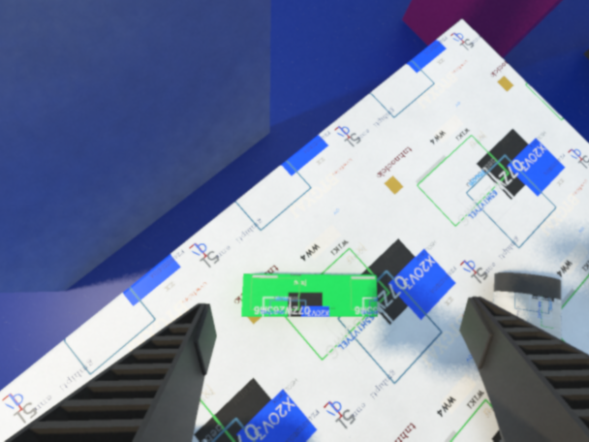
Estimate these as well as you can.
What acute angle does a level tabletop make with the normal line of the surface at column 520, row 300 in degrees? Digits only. 45
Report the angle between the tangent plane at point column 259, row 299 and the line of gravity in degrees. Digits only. 90
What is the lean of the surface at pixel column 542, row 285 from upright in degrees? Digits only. 79
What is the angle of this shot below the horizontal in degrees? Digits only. 79
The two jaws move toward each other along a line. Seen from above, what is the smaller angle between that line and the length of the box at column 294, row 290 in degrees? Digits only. 2
